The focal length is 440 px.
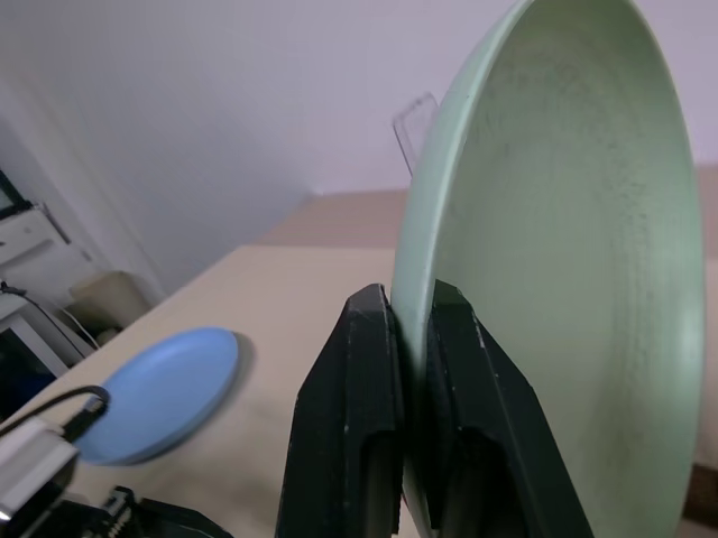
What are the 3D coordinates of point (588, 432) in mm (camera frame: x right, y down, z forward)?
(90, 63, 169)

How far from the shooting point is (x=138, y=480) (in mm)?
396

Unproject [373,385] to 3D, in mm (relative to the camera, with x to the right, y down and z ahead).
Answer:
(3, 16, 63)

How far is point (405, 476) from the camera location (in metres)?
0.072

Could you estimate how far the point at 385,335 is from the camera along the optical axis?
0.230 feet

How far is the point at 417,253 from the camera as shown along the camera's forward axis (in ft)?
0.243

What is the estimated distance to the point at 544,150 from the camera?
0.137 metres

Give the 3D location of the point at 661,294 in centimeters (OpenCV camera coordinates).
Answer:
(13.3, 1.1, 19.0)

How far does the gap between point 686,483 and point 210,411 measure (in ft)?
1.235

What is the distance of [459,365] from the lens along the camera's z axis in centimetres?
6.5

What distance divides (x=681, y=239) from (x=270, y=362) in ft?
1.247

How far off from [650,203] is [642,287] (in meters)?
0.036

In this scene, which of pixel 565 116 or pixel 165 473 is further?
pixel 165 473

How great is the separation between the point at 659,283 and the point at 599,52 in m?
0.104

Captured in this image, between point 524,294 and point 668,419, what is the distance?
0.339ft

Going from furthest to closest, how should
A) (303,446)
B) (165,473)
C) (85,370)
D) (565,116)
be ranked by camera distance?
(85,370), (165,473), (565,116), (303,446)

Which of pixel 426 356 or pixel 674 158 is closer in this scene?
pixel 426 356

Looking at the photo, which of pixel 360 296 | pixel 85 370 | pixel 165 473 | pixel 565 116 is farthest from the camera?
pixel 85 370

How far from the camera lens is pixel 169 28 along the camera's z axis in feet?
2.771

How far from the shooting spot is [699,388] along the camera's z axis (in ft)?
0.602

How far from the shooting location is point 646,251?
187 millimetres

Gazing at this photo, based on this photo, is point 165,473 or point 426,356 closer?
point 426,356

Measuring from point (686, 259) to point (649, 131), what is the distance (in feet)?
0.197
